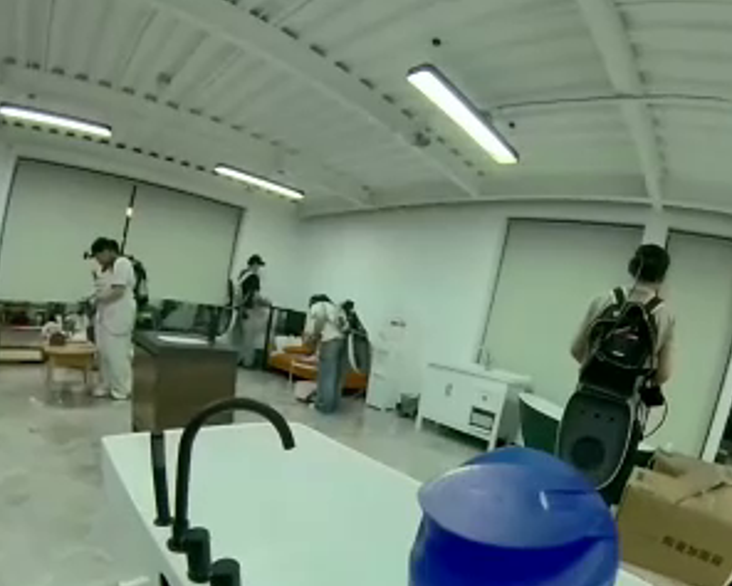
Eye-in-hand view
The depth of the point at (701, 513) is 45.4in.
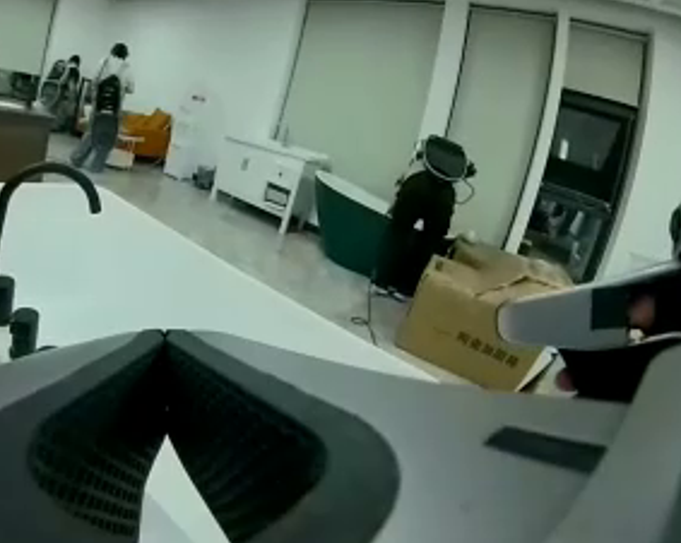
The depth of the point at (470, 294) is 85.7in.
